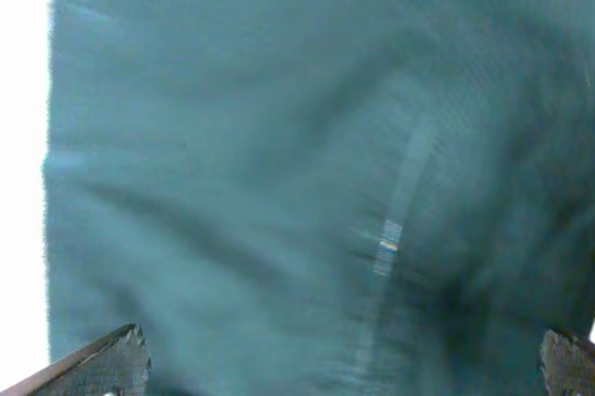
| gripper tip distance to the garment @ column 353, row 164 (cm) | 12.5 |
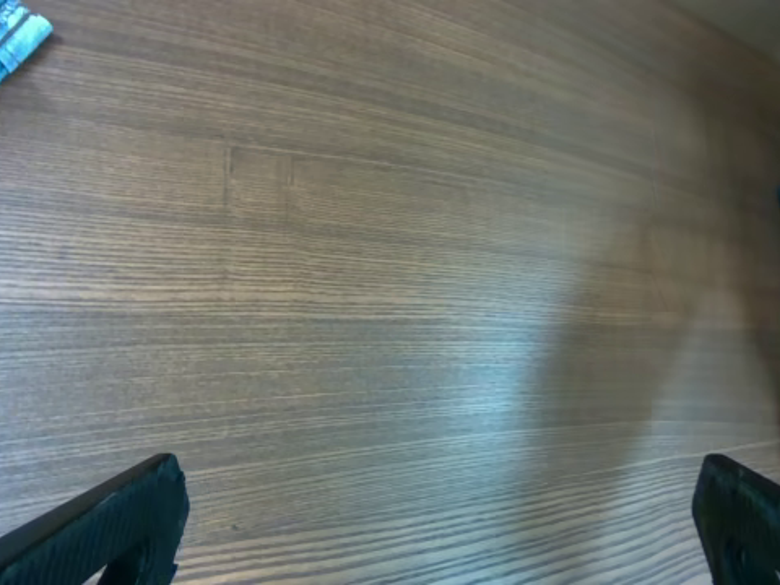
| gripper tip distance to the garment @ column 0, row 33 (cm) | 30.4 |
